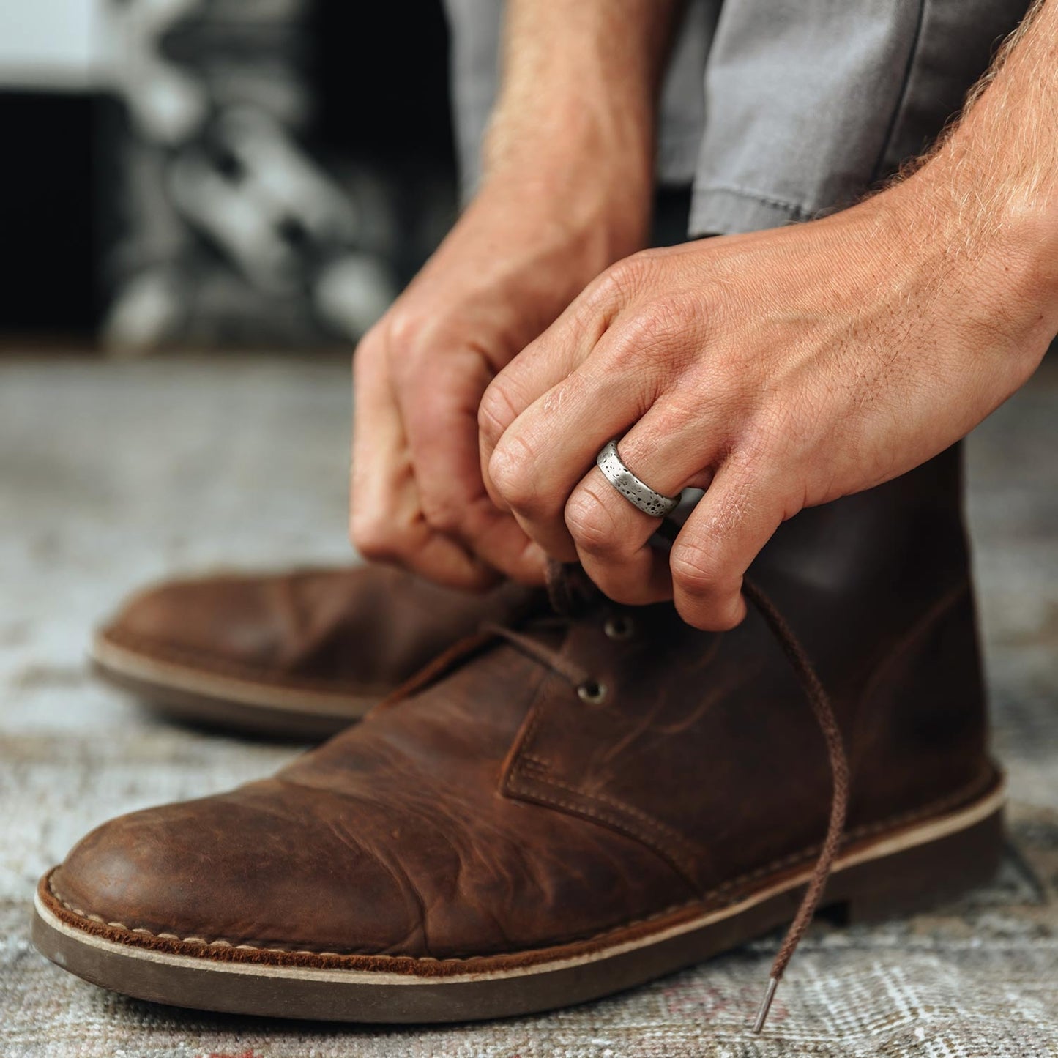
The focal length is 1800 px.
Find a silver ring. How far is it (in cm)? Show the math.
Location: (632, 485)
Edges: (599, 454), (667, 514)
Size in pixels = sqrt((667 - 599)**2 + (514 - 454)**2) = 91 px
True size ~ 2.4 cm
Distance from the camera = focal length * true size / size in pixels = 1800 * 2.4 / 91 = 47.5 cm
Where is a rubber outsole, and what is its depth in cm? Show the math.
Location: (544, 972)
Edges: (47, 958), (988, 876)
Size in pixels = sqrt((988 - 47)**2 + (958 - 876)**2) = 945 px
True size ~ 26.1 cm
Distance from the camera = focal length * true size / size in pixels = 1800 * 26.1 / 945 = 49.7 cm
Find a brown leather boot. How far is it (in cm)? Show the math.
Location: (582, 799)
Edges: (56, 962), (974, 665)
Size in pixels = sqrt((974 - 56)**2 + (962 - 665)**2) = 965 px
True size ~ 28.3 cm
Distance from the camera = focal length * true size / size in pixels = 1800 * 28.3 / 965 = 52.8 cm
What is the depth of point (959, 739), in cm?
58.2
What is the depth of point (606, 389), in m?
0.468
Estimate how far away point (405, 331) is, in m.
0.577
